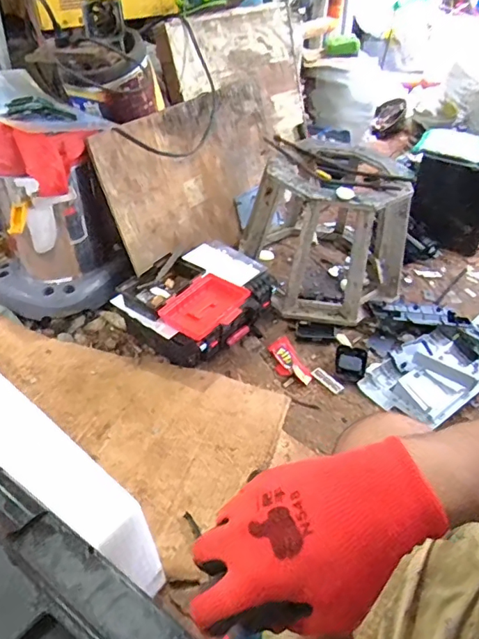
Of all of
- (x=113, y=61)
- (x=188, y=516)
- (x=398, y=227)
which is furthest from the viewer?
(x=398, y=227)

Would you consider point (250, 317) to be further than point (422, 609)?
Yes

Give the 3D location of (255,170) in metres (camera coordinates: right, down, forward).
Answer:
(0.055, -0.501, 1.671)

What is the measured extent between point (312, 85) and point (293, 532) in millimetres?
2163

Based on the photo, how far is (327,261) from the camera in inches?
61.48

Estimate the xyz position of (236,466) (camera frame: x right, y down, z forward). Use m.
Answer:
(-0.006, 0.294, 0.994)

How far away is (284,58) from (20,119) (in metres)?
0.900

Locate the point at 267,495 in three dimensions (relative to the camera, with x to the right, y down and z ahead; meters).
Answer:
(0.018, 0.110, 0.310)

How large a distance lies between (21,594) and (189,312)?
0.736 metres

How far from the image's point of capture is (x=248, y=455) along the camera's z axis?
3.350 ft

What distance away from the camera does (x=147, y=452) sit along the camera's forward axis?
40.33 inches

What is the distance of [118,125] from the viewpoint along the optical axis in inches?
49.72

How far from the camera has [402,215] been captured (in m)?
1.315

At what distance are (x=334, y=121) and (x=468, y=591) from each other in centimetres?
214.6

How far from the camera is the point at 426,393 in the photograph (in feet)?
3.828

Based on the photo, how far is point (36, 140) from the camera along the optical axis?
1079 millimetres

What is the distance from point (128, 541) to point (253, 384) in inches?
25.48

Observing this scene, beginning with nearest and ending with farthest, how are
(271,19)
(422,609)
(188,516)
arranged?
(422,609) < (188,516) < (271,19)

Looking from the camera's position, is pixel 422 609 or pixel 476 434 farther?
pixel 422 609

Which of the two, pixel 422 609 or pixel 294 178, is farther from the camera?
pixel 294 178

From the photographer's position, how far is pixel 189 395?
1.122 meters

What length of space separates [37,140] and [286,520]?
1.048 metres

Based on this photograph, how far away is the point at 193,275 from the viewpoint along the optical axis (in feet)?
4.169
